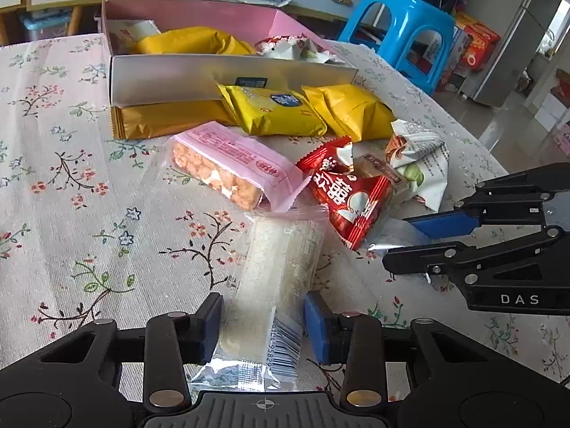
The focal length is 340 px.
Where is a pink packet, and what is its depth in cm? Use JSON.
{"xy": [237, 166], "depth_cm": 20.3}
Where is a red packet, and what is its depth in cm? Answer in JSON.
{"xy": [352, 199], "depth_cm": 20.8}
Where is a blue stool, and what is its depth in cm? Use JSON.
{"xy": [412, 17], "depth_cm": 92.0}
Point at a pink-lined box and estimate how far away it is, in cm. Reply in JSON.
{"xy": [141, 78], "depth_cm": 23.6}
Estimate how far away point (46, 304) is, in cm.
13.9
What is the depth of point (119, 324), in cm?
14.7
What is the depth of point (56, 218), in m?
0.172
